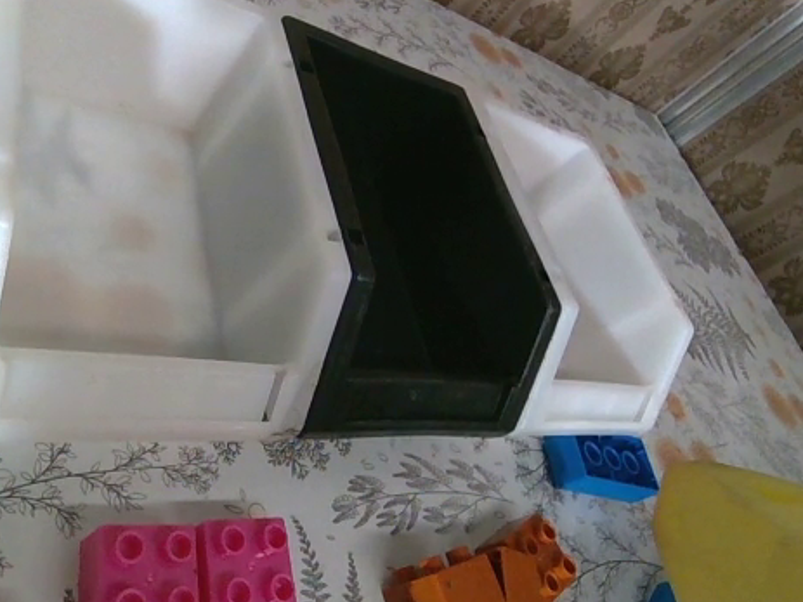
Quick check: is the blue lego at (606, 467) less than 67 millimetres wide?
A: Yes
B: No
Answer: A
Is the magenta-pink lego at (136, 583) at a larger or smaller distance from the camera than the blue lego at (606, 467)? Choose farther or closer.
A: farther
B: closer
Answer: B
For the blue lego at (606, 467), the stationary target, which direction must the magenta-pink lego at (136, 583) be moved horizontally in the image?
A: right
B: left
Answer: A
